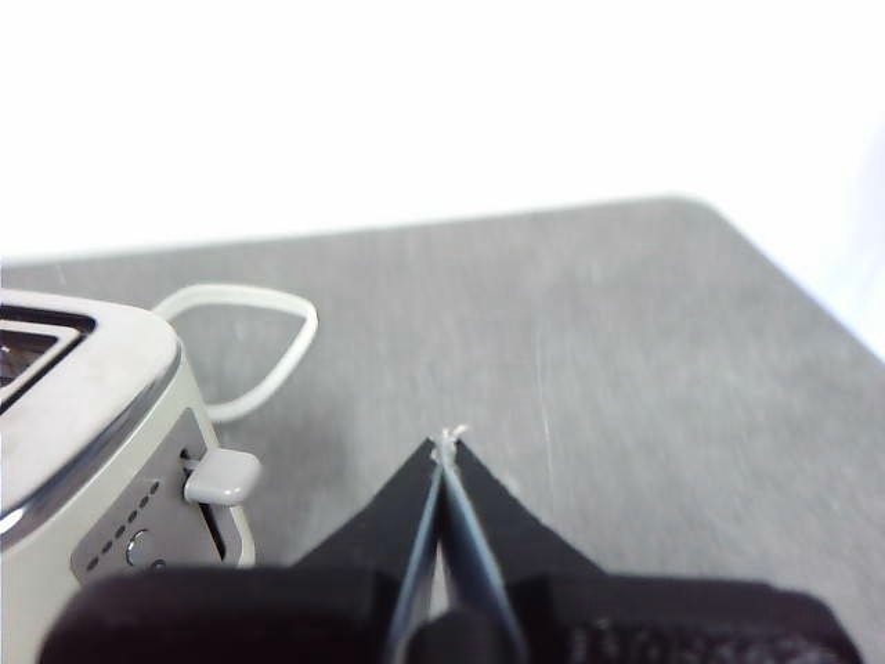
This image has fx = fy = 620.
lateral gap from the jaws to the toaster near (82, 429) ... 13.8 centimeters left
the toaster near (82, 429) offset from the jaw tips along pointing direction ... 8.9 centimeters
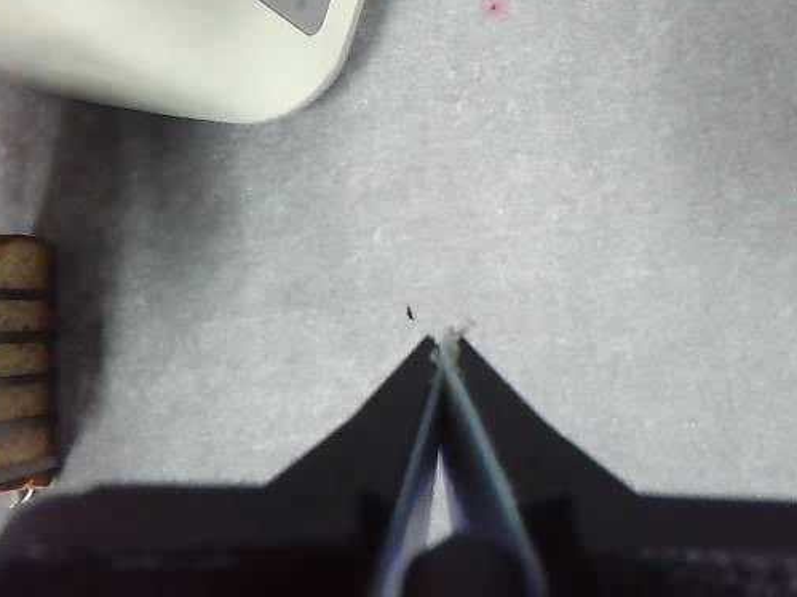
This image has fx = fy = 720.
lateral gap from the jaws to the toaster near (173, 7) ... 8.1 centimeters left
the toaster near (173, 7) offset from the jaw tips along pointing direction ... 10.0 centimeters
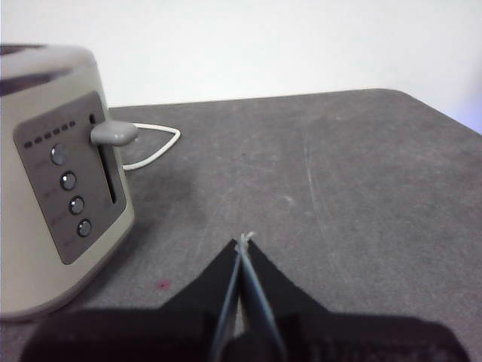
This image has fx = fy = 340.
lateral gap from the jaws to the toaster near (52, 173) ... 12.8 centimeters left
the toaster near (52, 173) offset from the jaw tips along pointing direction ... 9.6 centimeters
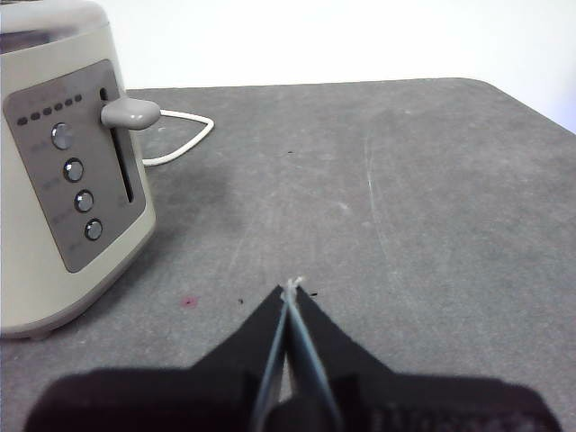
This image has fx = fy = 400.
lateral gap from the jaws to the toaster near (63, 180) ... 12.7 centimeters left
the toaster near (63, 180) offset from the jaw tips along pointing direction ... 10.1 centimeters
